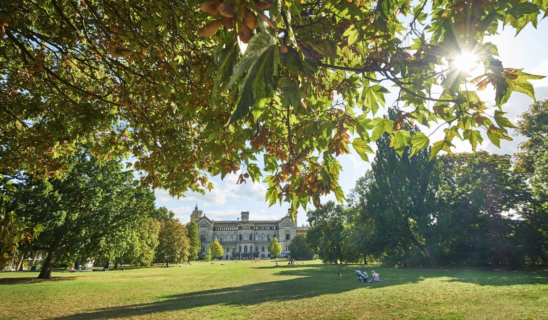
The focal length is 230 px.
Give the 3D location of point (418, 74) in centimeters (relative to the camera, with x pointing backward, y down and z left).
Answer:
(-255, -94, -158)

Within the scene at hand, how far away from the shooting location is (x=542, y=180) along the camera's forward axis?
67.0ft

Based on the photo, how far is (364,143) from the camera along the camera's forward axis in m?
2.43

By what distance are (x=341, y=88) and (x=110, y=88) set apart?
18.0ft

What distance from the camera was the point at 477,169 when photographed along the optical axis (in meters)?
24.7

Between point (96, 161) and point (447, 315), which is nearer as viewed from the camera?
point (447, 315)

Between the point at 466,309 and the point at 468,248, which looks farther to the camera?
the point at 468,248

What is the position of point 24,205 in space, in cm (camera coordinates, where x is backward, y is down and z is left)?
(-1748, 344, 1872)

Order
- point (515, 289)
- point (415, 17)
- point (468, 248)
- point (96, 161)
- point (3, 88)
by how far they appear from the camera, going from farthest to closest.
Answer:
point (468, 248) > point (96, 161) > point (515, 289) > point (3, 88) > point (415, 17)

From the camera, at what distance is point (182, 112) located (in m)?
4.36

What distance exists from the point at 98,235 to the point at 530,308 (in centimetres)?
2751

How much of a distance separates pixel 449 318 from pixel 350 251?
1251 inches

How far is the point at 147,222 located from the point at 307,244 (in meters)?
34.4

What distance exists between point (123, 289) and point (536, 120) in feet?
121

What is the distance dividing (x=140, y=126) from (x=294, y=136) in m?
4.80

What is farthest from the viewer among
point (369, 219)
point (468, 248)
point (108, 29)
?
point (369, 219)

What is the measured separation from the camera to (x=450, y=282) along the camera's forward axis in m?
15.4

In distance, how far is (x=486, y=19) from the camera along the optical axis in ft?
6.23

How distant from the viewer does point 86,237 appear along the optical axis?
19.4 meters

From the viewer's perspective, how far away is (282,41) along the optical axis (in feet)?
6.10

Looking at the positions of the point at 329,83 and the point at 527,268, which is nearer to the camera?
the point at 329,83

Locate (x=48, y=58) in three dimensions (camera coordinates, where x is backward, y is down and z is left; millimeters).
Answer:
(-6324, -2746, 6107)

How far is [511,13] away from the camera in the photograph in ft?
6.40
